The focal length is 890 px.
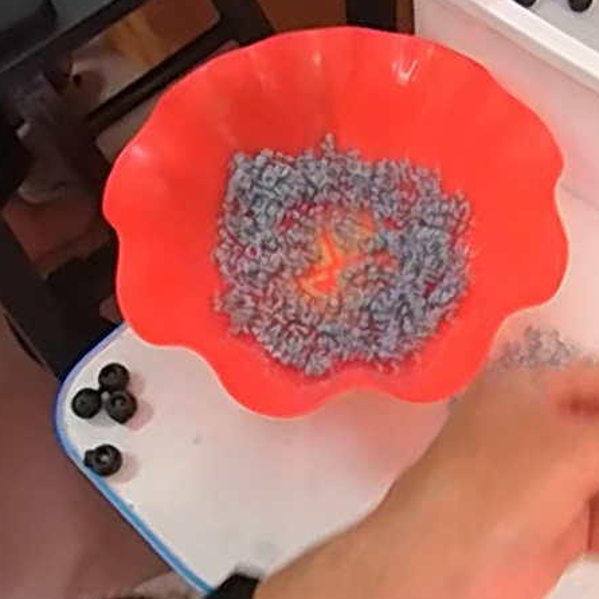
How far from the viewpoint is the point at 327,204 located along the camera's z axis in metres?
0.521

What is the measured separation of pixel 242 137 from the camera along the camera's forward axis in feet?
1.703

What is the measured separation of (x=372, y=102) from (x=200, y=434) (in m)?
0.215

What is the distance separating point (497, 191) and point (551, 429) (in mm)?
217

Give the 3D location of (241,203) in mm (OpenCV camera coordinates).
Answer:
(-32, -55, 513)

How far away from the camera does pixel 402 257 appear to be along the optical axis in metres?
0.494

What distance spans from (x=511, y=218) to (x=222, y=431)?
18.8 cm

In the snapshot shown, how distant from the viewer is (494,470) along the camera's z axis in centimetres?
28.6

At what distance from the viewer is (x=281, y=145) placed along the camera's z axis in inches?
20.78

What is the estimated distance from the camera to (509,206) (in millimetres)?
469

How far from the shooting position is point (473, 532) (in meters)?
0.283

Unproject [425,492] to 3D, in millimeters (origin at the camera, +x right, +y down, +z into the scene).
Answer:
(41, 62, 287)

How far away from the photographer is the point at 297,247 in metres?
0.510

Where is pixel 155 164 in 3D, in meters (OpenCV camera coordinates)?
(-0.078, -0.074, 0.491)

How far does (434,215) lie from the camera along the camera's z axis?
1.654ft
